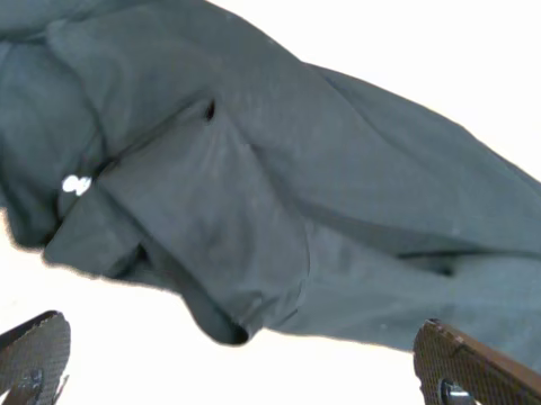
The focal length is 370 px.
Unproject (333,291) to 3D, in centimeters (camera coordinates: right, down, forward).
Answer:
(4.9, 7.1, 29.3)

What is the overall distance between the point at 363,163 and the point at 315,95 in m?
0.066

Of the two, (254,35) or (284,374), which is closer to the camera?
(254,35)

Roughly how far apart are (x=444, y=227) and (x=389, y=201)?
0.059 metres

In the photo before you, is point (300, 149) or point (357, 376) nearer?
point (300, 149)

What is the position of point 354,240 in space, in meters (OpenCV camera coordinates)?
(0.066, 0.030, 0.295)

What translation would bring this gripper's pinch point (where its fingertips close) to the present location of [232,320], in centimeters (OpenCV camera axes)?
(-1.9, 4.7, 15.7)

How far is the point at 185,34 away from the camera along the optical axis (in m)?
0.245

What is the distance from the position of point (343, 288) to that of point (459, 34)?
0.752 feet

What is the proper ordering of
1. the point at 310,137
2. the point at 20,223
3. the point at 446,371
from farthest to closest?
1. the point at 310,137
2. the point at 20,223
3. the point at 446,371

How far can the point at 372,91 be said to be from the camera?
0.291 m

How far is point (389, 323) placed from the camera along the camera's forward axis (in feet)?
1.045

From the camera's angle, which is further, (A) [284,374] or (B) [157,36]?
(A) [284,374]

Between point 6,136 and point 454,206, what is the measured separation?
345 mm

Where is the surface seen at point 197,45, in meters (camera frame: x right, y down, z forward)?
(-0.050, -0.108, 0.248)

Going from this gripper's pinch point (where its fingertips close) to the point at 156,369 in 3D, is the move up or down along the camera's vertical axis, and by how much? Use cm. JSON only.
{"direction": "down", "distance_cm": 8.9}

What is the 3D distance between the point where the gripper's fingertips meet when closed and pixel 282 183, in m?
0.189

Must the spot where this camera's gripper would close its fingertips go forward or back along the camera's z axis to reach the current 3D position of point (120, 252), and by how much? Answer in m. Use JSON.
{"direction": "forward", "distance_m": 0.138}

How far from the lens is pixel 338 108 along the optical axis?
284mm

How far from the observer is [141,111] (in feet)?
0.791

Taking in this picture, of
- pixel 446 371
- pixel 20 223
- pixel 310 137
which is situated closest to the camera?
pixel 446 371

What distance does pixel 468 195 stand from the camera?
329 mm

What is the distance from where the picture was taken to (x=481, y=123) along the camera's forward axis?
32.6cm

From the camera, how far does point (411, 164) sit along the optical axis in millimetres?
309

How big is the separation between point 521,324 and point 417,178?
7.32 inches

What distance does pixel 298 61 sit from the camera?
27.1cm

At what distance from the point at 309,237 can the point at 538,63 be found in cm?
26.1
